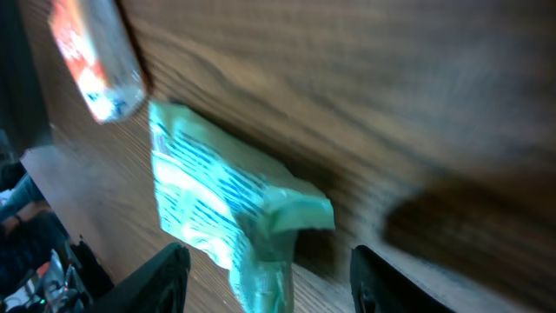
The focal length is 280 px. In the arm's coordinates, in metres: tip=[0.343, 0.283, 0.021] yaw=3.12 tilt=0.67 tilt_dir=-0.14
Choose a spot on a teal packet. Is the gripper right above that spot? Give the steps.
Teal packet: at (236, 204)
Going straight down, the gripper lands at: (275, 258)
Offset right in the image ≈ -0.013 m
Offset up in the image ≈ 0.018 m
Image right, in the arm's axes = (cos(yaw), sin(yaw)) = (cos(3.12), sin(3.12)) = (-1.000, 0.022)
Image up, in the arm's axes = (-sin(yaw), cos(yaw)) = (-0.022, -1.000)
Move = offset right · image right + offset up · image up = -0.013 · (-1.000, 0.022) + 0.018 · (-0.022, -1.000) = (0.013, -0.018) m
New position = tip + move = (0.343, 0.283) + (0.013, -0.018) = (0.356, 0.265) m
Length of the move = √(0.013² + (-0.018)²) = 0.022 m
Lined up (within 0.02 m)? 0.022 ≥ 0.02, so no
